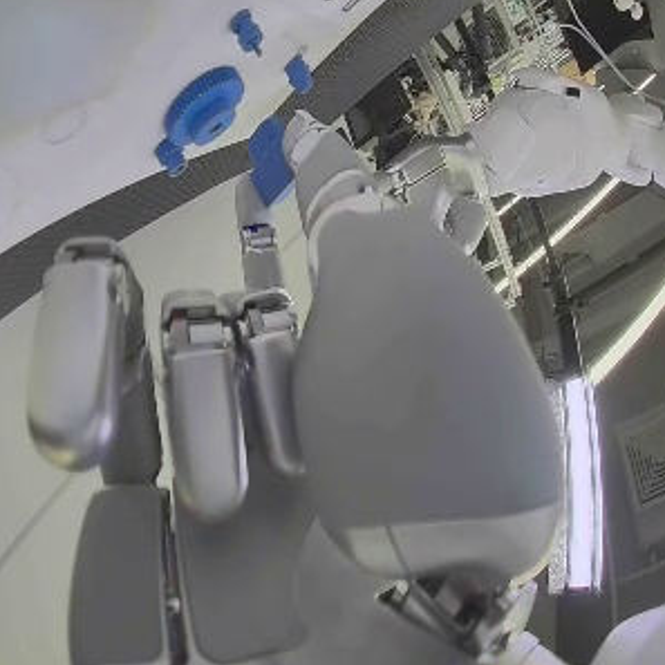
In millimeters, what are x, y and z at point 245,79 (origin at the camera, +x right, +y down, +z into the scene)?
(-70, -156, 194)

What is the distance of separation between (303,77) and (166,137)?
12.4 centimetres

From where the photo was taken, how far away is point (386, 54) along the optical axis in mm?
402

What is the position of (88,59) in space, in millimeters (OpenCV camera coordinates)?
(-100, -82, 74)

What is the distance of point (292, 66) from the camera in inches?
8.50

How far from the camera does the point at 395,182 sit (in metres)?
0.252

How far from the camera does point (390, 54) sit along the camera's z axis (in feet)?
1.356

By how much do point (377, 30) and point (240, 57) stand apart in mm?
214

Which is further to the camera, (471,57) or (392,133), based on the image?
(392,133)

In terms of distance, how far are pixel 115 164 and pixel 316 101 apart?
33.2 centimetres

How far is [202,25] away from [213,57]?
32 mm

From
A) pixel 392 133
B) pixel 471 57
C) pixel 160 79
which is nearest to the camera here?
pixel 160 79

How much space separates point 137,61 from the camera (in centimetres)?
9.8

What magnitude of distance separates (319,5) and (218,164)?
252mm

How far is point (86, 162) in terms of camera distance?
13.0 centimetres

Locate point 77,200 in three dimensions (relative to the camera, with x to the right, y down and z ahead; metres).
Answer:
(-0.177, -0.064, 0.154)

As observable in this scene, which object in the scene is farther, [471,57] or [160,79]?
[471,57]

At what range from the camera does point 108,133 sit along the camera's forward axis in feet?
0.414

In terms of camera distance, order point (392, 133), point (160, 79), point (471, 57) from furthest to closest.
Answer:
point (392, 133) > point (471, 57) > point (160, 79)

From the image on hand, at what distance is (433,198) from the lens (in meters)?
0.251

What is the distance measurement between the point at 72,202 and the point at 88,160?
40mm

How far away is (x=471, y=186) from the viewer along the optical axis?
24.3 centimetres
